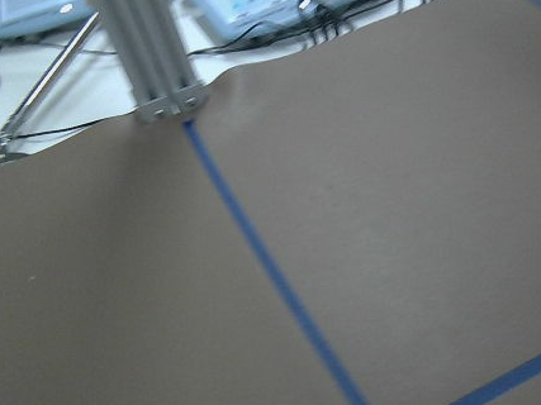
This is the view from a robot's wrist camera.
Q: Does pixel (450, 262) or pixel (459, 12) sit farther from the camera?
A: Pixel (459, 12)
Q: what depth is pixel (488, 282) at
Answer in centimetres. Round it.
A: 38 cm
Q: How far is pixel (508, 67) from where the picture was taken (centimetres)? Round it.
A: 50 cm
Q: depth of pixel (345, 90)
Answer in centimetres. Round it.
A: 52 cm
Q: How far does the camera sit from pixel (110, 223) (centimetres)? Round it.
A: 48 cm
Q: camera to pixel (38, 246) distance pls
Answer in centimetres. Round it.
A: 48 cm
